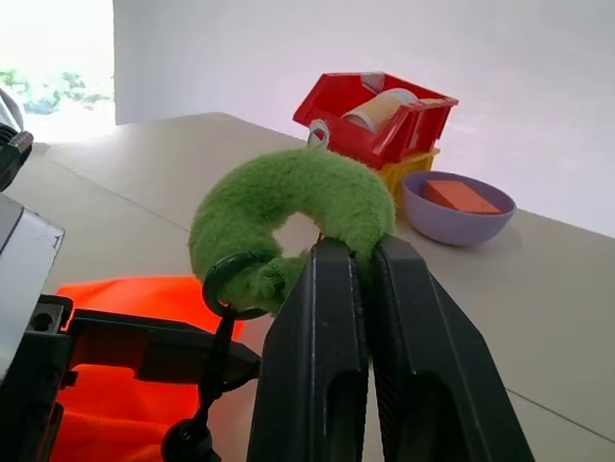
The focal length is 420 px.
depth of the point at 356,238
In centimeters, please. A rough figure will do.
9 cm
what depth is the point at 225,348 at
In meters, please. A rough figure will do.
0.17 m
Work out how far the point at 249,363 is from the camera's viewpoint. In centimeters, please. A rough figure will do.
19 cm
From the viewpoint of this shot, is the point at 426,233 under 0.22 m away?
no
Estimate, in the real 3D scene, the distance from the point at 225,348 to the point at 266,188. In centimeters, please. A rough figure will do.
9 cm
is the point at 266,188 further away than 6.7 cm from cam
yes
